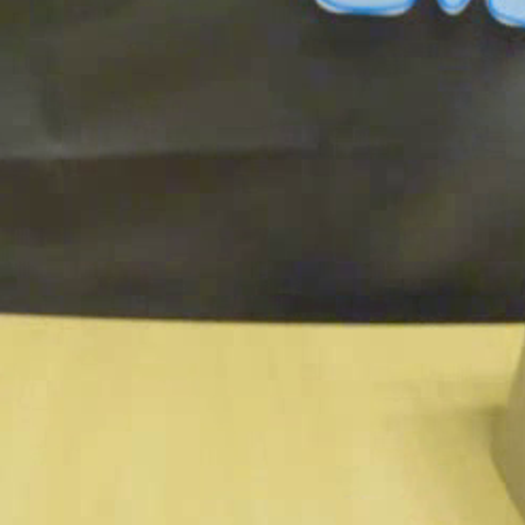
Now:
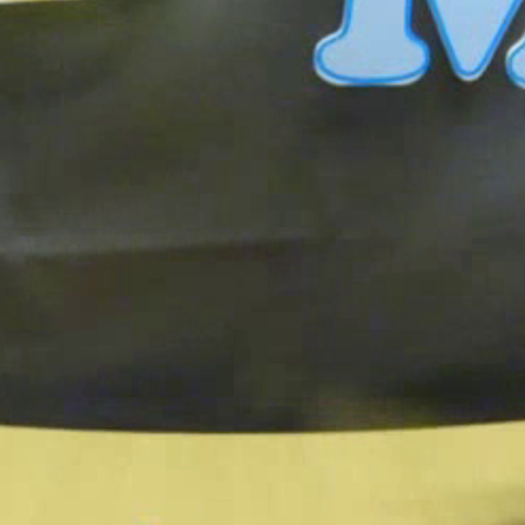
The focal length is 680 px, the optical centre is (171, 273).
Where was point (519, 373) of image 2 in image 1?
[492, 280]
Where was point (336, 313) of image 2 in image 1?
[330, 216]
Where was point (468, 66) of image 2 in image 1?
[452, 1]
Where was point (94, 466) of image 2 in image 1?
[113, 343]
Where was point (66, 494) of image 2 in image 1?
[84, 374]
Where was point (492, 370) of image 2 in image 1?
[468, 276]
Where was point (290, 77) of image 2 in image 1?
[293, 5]
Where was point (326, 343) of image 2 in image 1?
[320, 244]
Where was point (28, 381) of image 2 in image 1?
[51, 275]
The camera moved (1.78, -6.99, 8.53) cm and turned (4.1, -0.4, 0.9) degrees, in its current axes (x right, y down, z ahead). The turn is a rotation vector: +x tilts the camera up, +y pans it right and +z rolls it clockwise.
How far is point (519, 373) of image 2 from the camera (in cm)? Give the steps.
In image 1: (492, 280)
Lens distortion: too large to triangulate
Depth ≈ 73.1 cm
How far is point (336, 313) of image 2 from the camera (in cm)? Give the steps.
In image 1: (330, 216)
Lens distortion: too large to triangulate
Depth ≈ 70.1 cm
